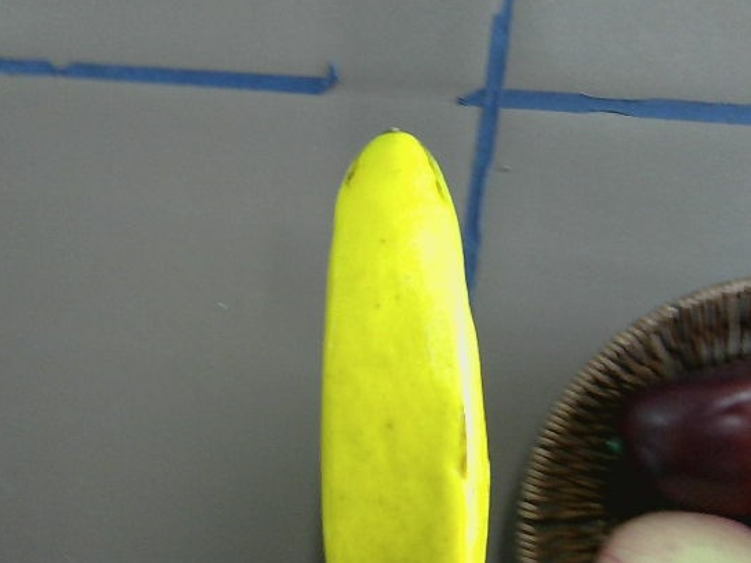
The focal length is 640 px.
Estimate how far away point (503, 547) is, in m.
0.328
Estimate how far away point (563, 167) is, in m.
0.333
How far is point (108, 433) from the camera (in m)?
0.390
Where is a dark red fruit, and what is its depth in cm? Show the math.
Pixel: (707, 431)
Edge pixels: (700, 372), (711, 512)
Size in the image = sqrt((711 - 700)**2 + (512 - 372)**2) = 140 px
Real size ~ 6.0 cm
Distance = focal length * real size / size in the image = 640 * 6.0 / 140 = 27.4 cm
